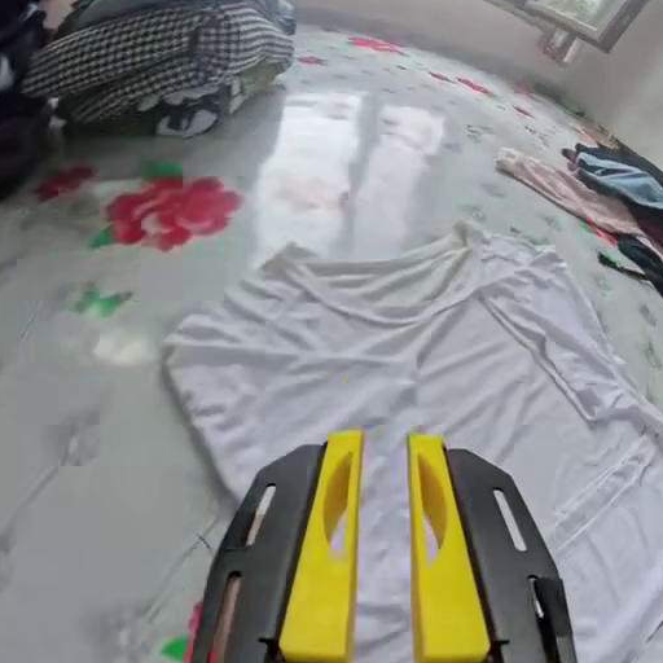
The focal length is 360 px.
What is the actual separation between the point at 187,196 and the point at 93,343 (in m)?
0.197

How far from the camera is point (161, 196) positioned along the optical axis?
38.1 cm

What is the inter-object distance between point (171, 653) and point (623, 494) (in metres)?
0.392

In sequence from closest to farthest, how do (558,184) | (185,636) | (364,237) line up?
(185,636)
(364,237)
(558,184)

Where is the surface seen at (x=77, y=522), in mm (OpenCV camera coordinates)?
(-168, 105, 182)

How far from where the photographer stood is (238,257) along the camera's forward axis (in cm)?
33.6

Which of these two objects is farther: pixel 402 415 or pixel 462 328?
pixel 462 328

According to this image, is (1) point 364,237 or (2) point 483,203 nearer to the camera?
(1) point 364,237

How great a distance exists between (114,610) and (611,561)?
37.9 cm

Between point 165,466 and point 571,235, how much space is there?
2.132 ft

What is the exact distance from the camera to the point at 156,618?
0.156 meters

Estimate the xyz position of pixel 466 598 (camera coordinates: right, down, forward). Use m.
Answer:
(0.026, 0.052, 0.055)

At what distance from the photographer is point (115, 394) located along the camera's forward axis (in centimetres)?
23.9

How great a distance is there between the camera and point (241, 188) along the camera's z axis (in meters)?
0.406

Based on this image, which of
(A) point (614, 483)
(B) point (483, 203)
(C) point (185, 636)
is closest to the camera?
(C) point (185, 636)

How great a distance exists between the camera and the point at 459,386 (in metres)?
0.285

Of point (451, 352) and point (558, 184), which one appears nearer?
point (451, 352)

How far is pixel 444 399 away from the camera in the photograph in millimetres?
275

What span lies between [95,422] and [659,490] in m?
0.519

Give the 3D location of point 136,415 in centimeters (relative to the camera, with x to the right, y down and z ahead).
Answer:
(-13.6, 4.9, 23.2)

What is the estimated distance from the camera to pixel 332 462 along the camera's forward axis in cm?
10.1

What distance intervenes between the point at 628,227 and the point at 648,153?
4.630 feet

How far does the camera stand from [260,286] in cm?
31.5
